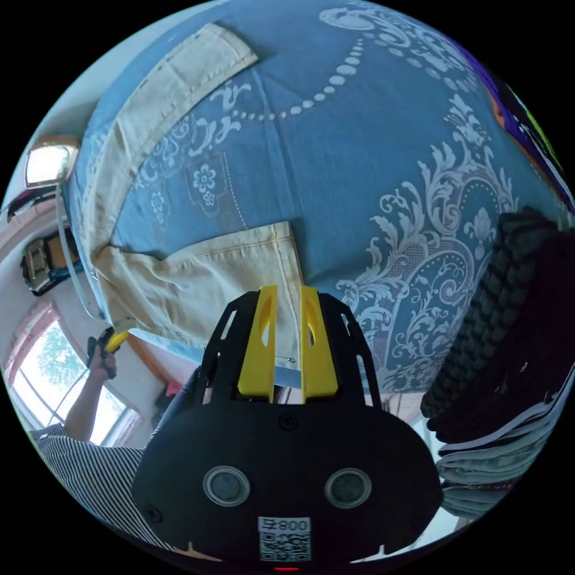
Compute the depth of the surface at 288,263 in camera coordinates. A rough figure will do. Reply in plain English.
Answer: Estimated at 18 cm.
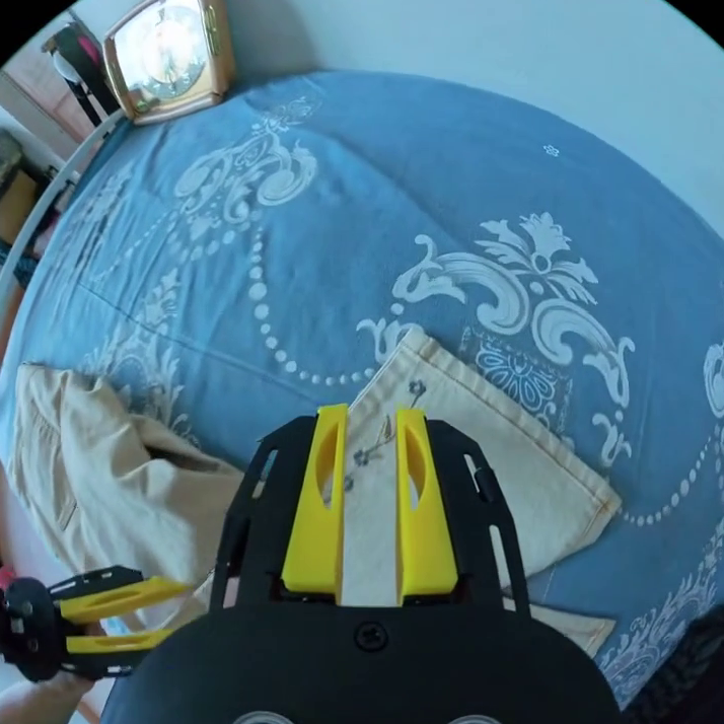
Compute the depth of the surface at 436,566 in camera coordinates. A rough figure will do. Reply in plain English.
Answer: Estimated at 5 cm.
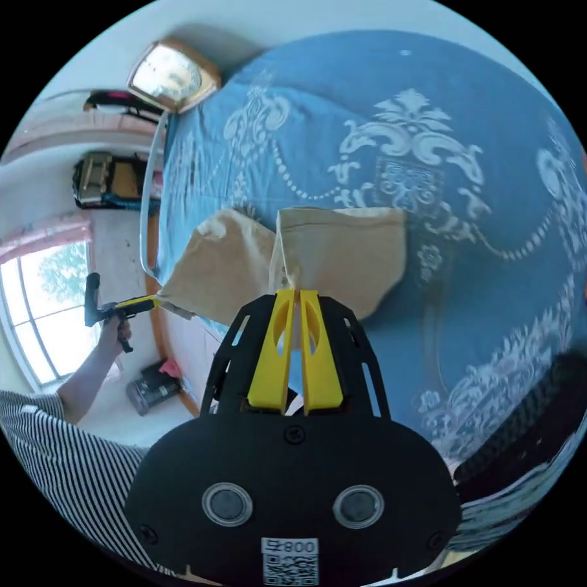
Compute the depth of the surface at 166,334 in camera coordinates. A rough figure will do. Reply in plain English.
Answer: Estimated at 267 cm.
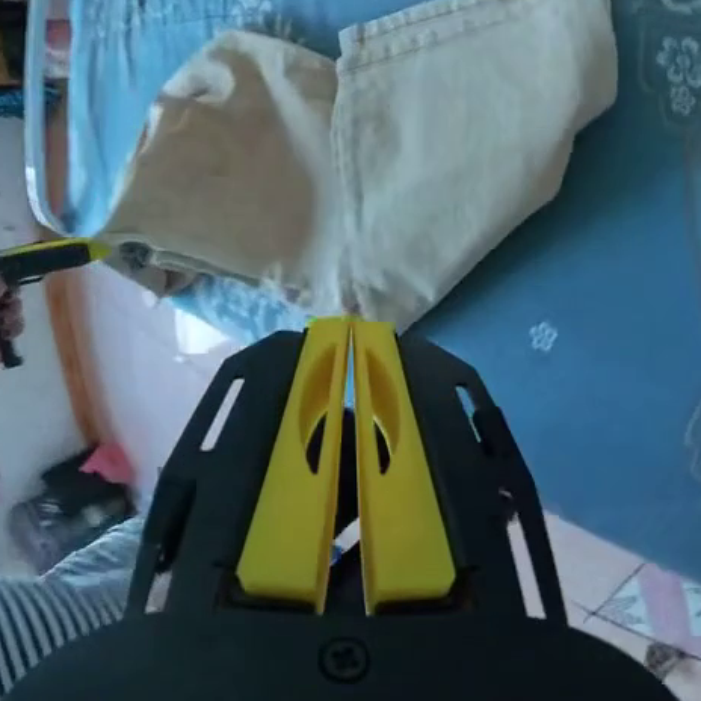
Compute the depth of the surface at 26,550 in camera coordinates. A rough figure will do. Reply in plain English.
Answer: Estimated at 263 cm.
